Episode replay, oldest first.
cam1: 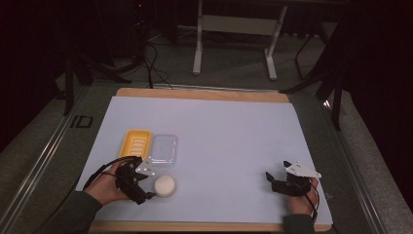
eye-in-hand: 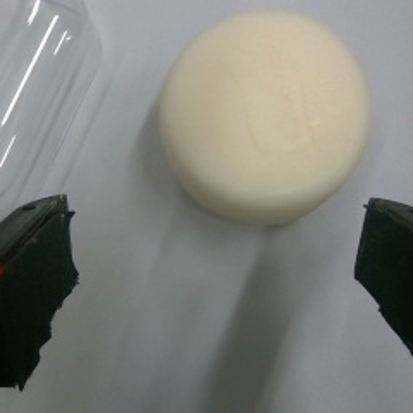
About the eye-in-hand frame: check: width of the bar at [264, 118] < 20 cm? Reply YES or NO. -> YES
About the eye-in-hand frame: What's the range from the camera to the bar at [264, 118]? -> around 10.6 cm
